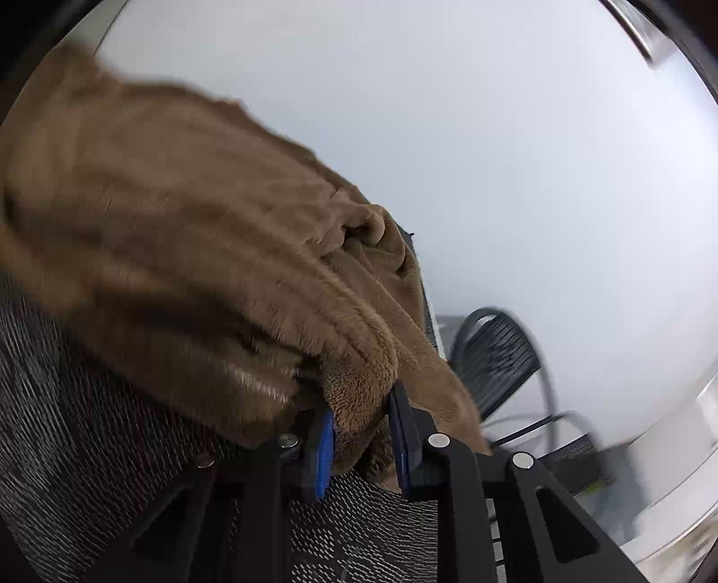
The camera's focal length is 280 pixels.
1. Which one is less deep in the scene, the point at (436, 232) or the point at (443, 302)?
(1) the point at (436, 232)
(2) the point at (443, 302)
(1)
2. In this image, is the point at (468, 467) over 10 centimetres away from the camera?
(1) Yes
(2) No
(2)
3. Need depth of the point at (453, 264) from the camera.
(1) 74.5 centimetres
(2) 121.1 centimetres
(1)
4. Depth estimate for the point at (530, 166), please.
(1) 26.7 centimetres
(2) 55.3 centimetres
(2)
5. How far is the point at (270, 460) from where the picture was taken?
(1) 3.8 centimetres
(2) 6.5 centimetres
(2)
6. I'm wondering how far the point at (530, 166) is from the point at (270, 460).
(1) 806.9 centimetres
(2) 173.8 centimetres
(3) 80.6 centimetres
(4) 374.5 centimetres
(3)
7. Quick one: depth of the point at (480, 257)?
(1) 72.8 centimetres
(2) 35.0 centimetres
(1)
